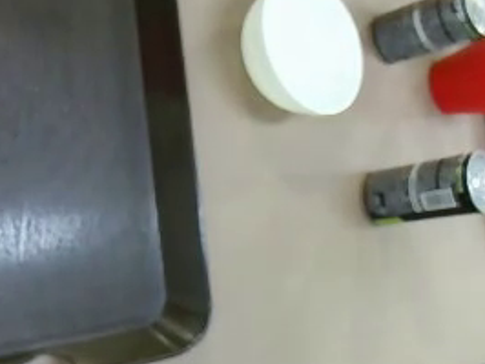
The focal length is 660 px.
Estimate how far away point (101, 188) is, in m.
0.426
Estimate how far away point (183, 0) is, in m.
0.479
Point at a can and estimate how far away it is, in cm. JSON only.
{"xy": [454, 184], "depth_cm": 48.8}
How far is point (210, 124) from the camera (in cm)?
48.3
